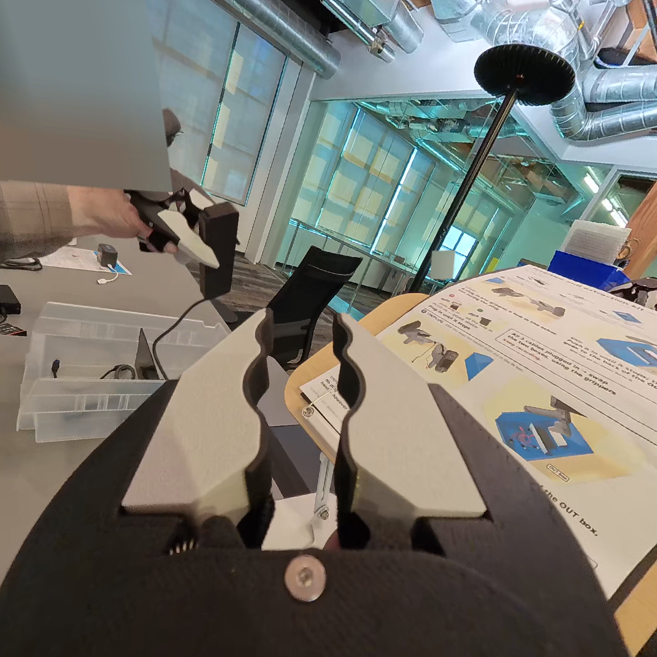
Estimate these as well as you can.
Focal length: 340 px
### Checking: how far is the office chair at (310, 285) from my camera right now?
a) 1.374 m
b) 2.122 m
a

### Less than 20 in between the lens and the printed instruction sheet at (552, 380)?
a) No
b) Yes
b

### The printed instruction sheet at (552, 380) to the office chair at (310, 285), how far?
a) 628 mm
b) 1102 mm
b

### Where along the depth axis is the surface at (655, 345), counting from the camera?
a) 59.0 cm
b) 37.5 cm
b

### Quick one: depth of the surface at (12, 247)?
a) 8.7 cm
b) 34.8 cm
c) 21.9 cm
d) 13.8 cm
b

